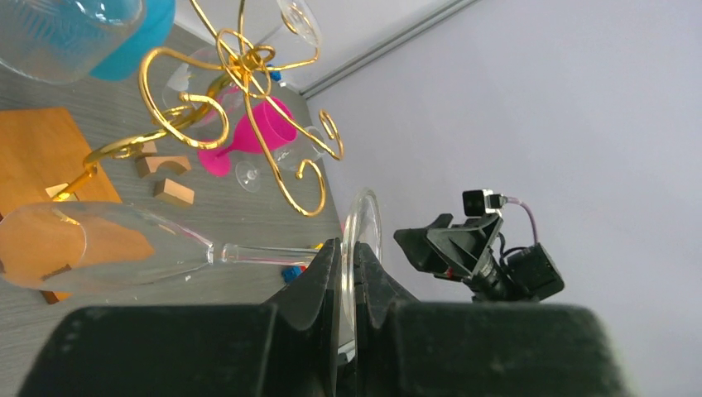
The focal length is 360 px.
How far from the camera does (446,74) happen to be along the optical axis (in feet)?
3.069

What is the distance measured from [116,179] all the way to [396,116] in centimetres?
70.6

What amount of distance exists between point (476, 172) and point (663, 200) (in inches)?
14.50

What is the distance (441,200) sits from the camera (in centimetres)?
91.7

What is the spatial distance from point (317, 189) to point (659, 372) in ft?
2.728

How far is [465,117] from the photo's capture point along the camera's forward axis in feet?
2.969

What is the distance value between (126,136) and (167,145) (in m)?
0.068

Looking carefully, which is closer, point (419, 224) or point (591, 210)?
point (591, 210)

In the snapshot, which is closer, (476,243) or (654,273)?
(476,243)

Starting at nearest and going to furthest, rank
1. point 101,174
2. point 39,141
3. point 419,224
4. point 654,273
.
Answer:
point 39,141, point 101,174, point 654,273, point 419,224

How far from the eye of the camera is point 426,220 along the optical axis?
0.930m

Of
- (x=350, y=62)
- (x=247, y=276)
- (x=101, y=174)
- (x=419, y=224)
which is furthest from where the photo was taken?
(x=350, y=62)

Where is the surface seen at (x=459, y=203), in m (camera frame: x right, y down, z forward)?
(0.271, 0.011, 0.896)

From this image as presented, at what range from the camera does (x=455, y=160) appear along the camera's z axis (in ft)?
2.977

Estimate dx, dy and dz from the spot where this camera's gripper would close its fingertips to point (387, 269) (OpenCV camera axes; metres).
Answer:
(0.101, 0.171, 0.818)

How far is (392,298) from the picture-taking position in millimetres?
83

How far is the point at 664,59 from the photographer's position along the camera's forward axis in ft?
2.384

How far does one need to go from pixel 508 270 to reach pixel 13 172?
2.017 feet

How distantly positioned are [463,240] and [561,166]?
0.482 meters

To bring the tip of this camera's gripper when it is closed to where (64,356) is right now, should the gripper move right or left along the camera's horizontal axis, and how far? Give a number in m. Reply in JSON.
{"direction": "left", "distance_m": 0.022}

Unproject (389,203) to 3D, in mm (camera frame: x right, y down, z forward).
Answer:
(106, 10, 980)

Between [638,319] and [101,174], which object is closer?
[101,174]

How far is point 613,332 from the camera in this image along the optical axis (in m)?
0.730

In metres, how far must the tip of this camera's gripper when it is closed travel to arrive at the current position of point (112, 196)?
0.430

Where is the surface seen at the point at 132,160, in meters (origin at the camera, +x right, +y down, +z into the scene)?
(-0.320, -0.056, 0.518)

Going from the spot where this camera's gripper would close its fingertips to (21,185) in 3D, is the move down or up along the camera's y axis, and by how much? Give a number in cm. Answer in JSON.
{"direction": "up", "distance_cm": 3.3}

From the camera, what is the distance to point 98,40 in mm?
218
